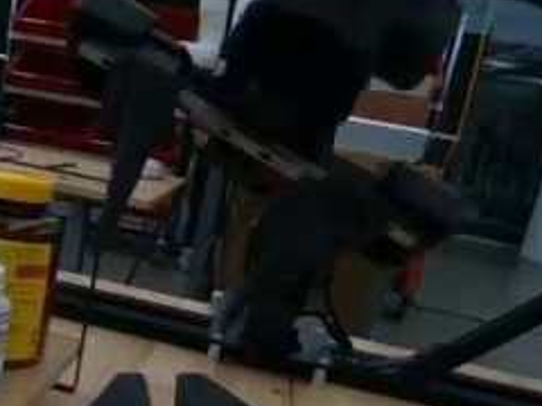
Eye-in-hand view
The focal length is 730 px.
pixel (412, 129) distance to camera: 2.646 m
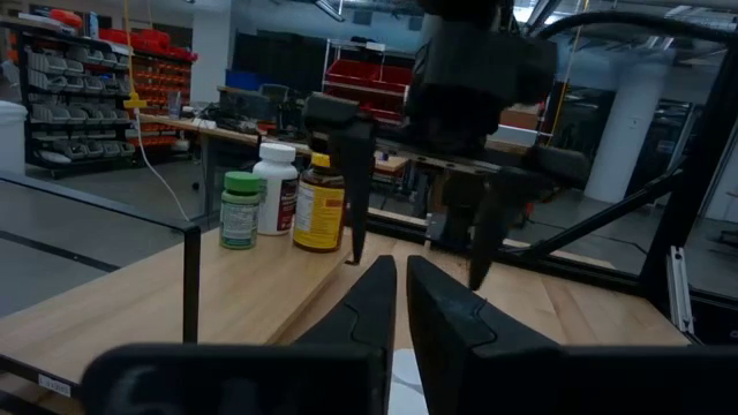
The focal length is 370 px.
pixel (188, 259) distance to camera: 0.194 m
